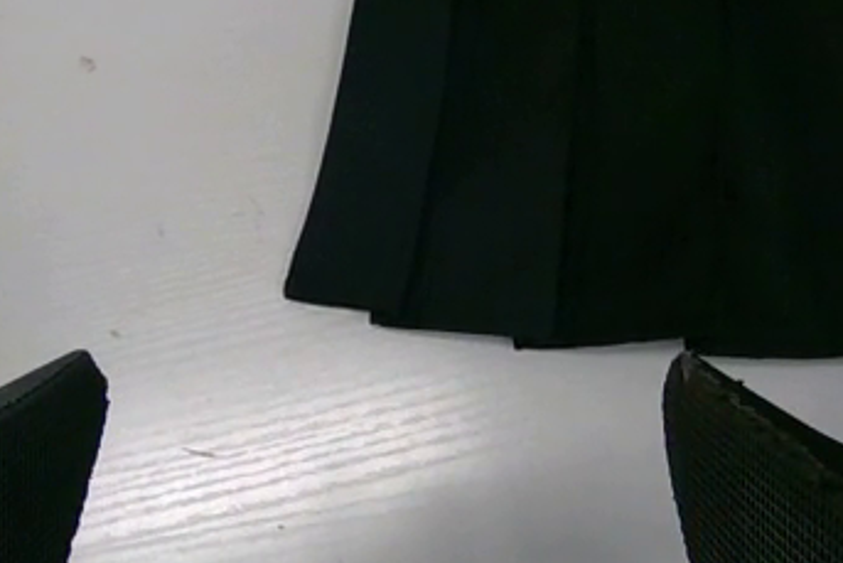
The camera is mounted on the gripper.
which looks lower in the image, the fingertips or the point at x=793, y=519 The point at x=793, y=519.
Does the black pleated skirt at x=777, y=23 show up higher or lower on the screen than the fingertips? Higher.
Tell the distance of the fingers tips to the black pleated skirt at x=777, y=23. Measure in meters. 0.303 m.
